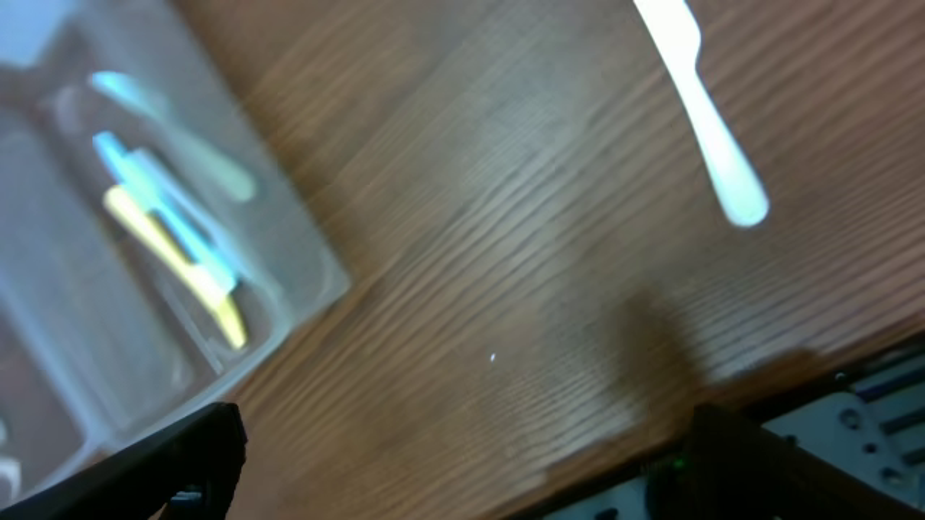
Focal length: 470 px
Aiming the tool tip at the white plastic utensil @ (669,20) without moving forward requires 11.8 centimetres right and 8.4 centimetres up.
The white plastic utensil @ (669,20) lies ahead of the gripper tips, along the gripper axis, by 22.4 centimetres.
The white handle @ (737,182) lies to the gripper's right.
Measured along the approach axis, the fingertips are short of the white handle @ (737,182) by 19.0 centimetres.
